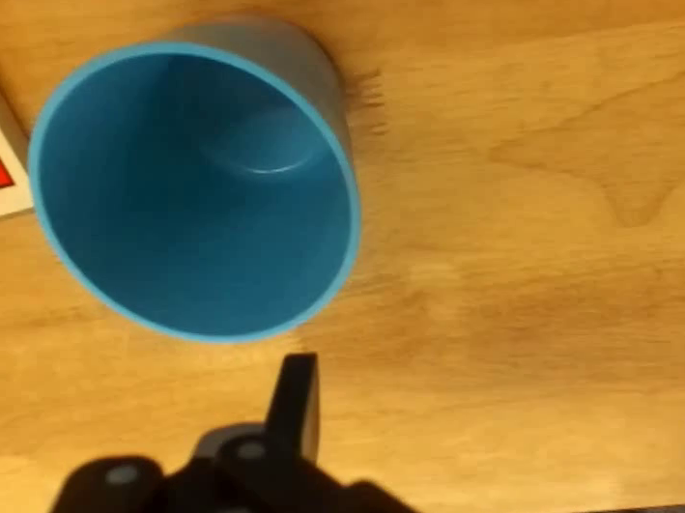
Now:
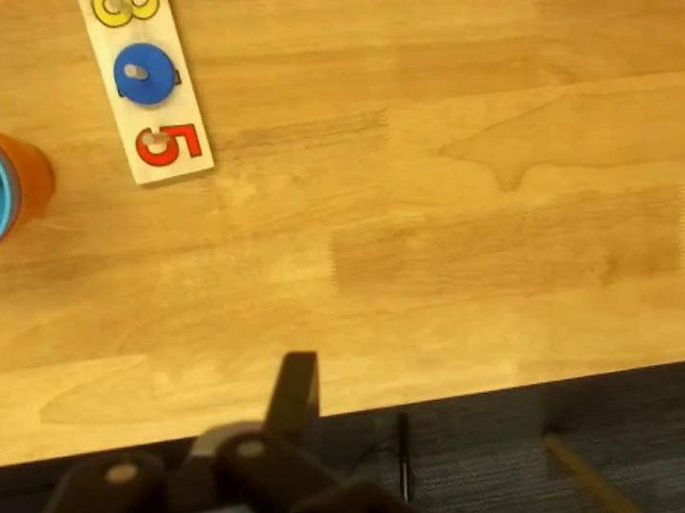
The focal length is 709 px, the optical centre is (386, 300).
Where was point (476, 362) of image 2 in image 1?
[549, 479]
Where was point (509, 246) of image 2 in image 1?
[624, 318]
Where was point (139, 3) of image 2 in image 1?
out of view
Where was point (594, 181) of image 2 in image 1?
out of view
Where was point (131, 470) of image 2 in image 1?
on the gripper
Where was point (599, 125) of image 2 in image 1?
out of view
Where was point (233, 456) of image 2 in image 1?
on the gripper
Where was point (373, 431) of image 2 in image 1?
hidden
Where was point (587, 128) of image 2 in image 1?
out of view
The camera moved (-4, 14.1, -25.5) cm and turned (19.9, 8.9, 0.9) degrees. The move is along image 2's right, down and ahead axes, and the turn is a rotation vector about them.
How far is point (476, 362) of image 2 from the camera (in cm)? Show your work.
In image 1: (549, 479)
Lens distortion: small
Without the rotation = (549, 479) rotated by (-19.9, -8.9, -0.9) degrees = (458, 768)
Shift in y = 768 - 362 = 406 px
Pixels from centre = 768 - 300 = 468 px
Depth = (focal length · move down - pixels from centre · move ahead) / shift = (709 · 14.1 - 468 · (-25.5)) / 406 = (9996.9 - (-11934)) / 406 = 21930.9 / 406 = 54.0 cm
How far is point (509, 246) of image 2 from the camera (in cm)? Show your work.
In image 1: (624, 318)
Lens distortion: small
Without the rotation = (624, 318) rotated by (-19.9, -8.9, -0.9) degrees = (520, 568)
Shift in y = 568 - 246 = 322 px
Pixels from centre = 568 - 300 = 268 px
Depth = (focal length · move down - pixels from centre · move ahead) / shift = (709 · 14.1 - 268 · (-25.5)) / 322 = (9996.9 - (-6834)) / 322 = 16830.9 / 322 = 52.3 cm
